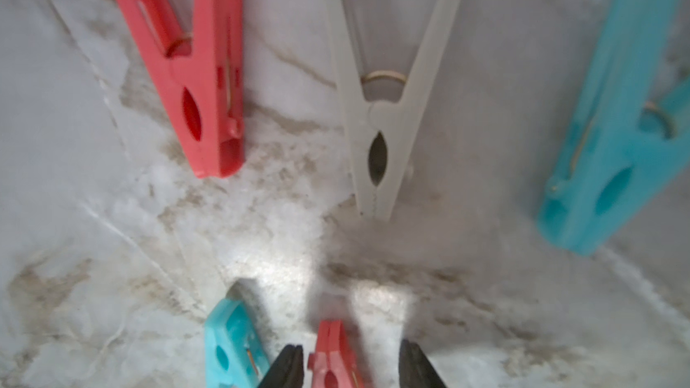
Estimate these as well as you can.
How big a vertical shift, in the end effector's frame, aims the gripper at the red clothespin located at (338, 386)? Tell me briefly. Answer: Target offset 0.4 inches down.
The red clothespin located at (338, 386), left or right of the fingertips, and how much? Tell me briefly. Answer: My estimate is 0.2 inches left.
